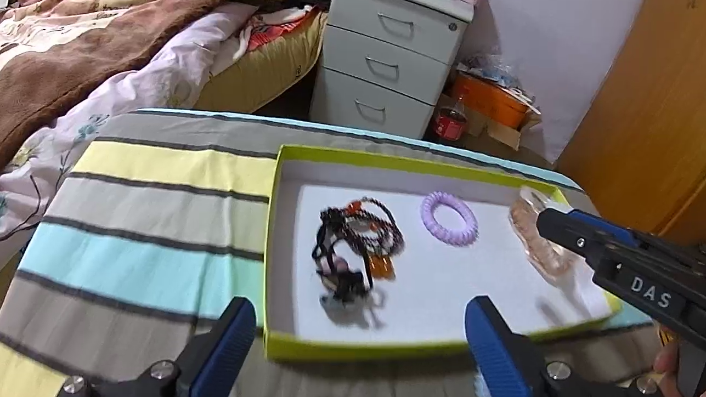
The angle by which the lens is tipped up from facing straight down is 47°.
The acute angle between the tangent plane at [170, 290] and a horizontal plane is 0°.
